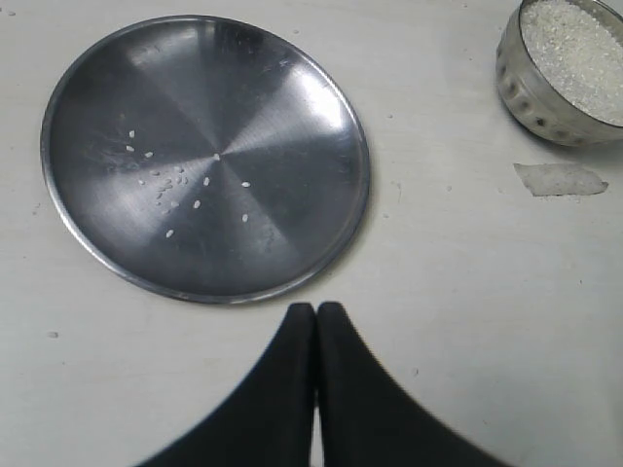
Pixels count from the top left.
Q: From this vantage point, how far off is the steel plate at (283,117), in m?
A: I'd say 0.33 m.
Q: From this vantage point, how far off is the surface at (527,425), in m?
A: I'd say 0.30 m.
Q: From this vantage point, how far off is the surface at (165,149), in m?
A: I'd say 0.30 m.
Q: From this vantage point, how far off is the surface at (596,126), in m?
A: I'd say 0.34 m.
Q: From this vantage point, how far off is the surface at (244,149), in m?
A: I'd say 0.32 m.
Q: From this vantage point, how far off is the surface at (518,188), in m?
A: I'd say 0.38 m.
